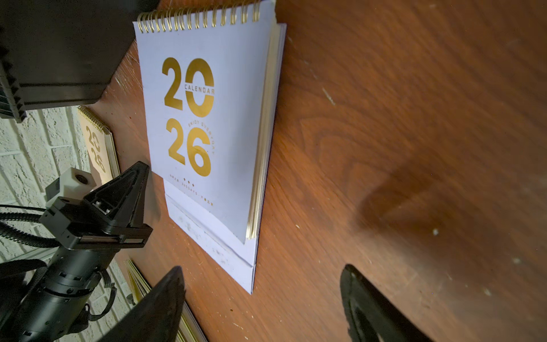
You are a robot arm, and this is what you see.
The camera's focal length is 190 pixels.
Query: If I'm looking through this camera, how far away is the spot at pixel [78, 274]? Reply in plain English.
Result: The spot at pixel [78, 274] sits about 0.220 metres away.
Query: Which one is deeper in the image, the spot at pixel [94, 34] or the spot at pixel [478, 311]? Reply in plain English.
Result: The spot at pixel [94, 34].
Query: please estimate depth for the spot at pixel [136, 115]
Reply in plain English.
Result: Estimated at 0.247 metres.
